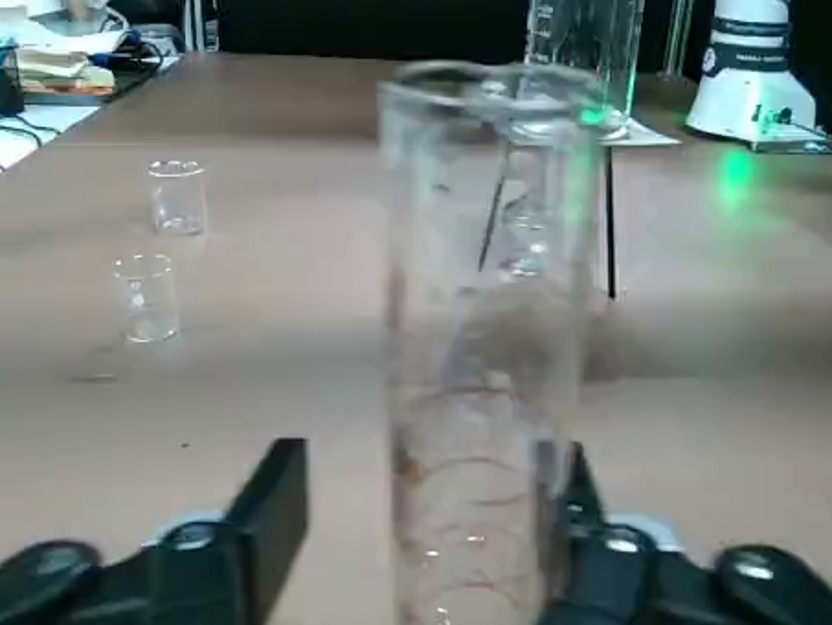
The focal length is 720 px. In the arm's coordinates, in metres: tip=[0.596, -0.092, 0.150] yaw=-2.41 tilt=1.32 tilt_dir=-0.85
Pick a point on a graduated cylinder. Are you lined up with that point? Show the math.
Graduated cylinder: at (483, 263)
Where the gripper would land if it went straight down: (430, 469)
Error right in the picture ≈ 0.009 m
Error up in the picture ≈ -0.017 m, ignoring height (the point only appears above the landing spot because of the viewpoint)
Picture right, in the arm's axes = (cos(yaw), sin(yaw)) = (cos(-2.41), sin(-2.41)) = (-0.744, -0.668)
Picture up, in the arm's axes = (-sin(yaw), cos(yaw)) = (0.668, -0.744)
Move = error right × picture right + error up × picture up = 0.009 × (-0.744, -0.668) + (-0.017) × (0.668, -0.744) = (-0.018, 0.007) m
New position = tip + move = (0.596, -0.092) + (-0.018, 0.007) = (0.578, -0.085) m
Length of the move = √((-0.018)² + 0.007²) = 0.019 m
Lined up (within 0.02 m)? 0.019 < 0.02, so yes
